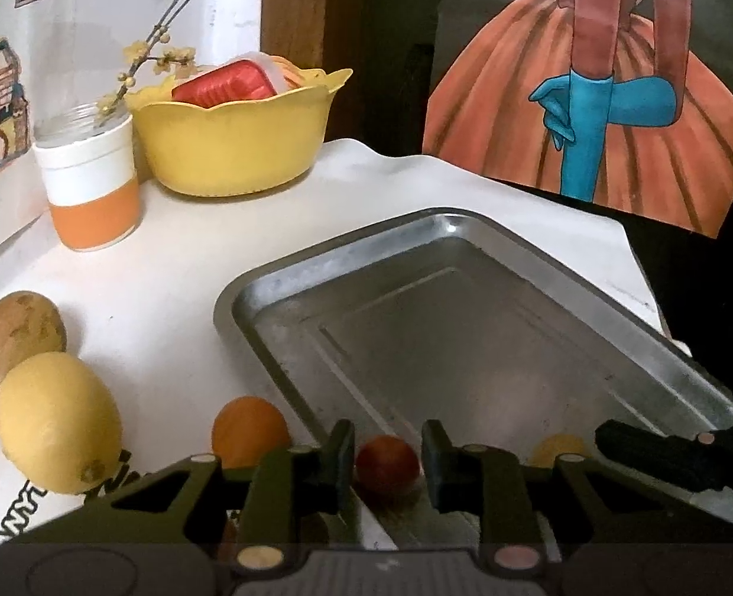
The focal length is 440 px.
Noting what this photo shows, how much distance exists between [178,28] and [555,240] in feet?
1.487

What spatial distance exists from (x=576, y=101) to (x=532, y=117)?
0.258 ft

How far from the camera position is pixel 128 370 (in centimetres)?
20.7

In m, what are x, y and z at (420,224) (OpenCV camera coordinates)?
(0.038, -0.053, 0.309)

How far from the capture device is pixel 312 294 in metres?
0.265

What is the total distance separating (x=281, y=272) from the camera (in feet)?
0.858

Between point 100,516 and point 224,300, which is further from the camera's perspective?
point 224,300

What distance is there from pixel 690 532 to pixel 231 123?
0.337 m

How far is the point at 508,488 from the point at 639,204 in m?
0.766

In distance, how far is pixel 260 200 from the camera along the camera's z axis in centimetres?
37.5

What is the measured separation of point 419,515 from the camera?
15.6cm

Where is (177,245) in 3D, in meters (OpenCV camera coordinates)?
(-0.144, -0.041, 0.309)

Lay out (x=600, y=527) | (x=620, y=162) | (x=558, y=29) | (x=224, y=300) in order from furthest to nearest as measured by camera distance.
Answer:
1. (x=620, y=162)
2. (x=558, y=29)
3. (x=224, y=300)
4. (x=600, y=527)

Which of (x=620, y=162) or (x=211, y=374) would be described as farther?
(x=620, y=162)

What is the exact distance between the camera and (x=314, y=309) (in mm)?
253

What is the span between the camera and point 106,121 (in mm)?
263

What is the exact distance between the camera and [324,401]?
7.91 inches

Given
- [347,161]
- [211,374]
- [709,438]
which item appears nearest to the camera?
[709,438]

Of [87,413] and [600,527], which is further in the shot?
[87,413]

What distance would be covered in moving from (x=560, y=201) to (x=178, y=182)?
615 mm

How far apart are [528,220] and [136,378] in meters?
0.343

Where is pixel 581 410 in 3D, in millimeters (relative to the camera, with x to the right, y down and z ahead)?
(108, 56, 197)

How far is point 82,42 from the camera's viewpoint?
0.886ft
